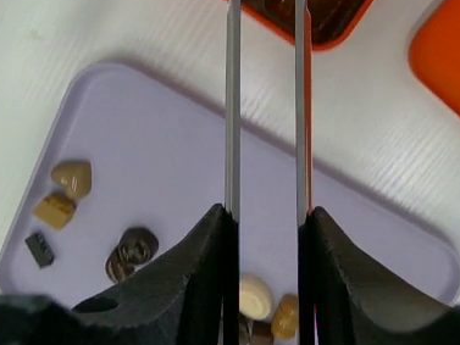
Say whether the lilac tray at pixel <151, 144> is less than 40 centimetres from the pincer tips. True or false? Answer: True
